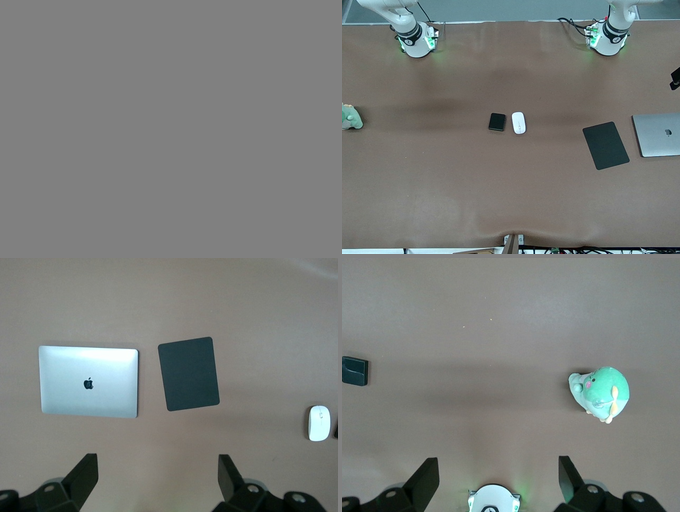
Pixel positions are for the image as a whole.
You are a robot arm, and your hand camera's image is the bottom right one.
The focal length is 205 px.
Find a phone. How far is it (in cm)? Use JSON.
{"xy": [355, 370], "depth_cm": 63.5}
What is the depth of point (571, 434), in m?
0.676
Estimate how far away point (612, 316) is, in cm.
58.0
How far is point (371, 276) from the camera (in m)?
0.579
